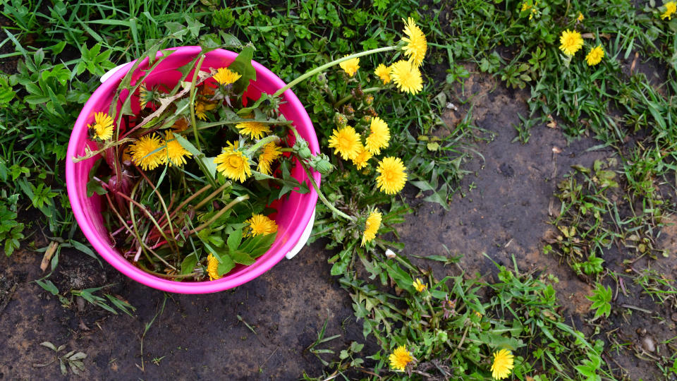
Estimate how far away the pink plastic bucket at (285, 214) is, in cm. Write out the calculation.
Edge pixels: (66, 150), (319, 150)
Actual size ~ 29.5 cm
Apparent size = 319 - 66 = 253 px
Focal length ~ 740 px
Depth = focal length * actual size / apparent size = 740 * 29.5 / 253 = 86.3 cm
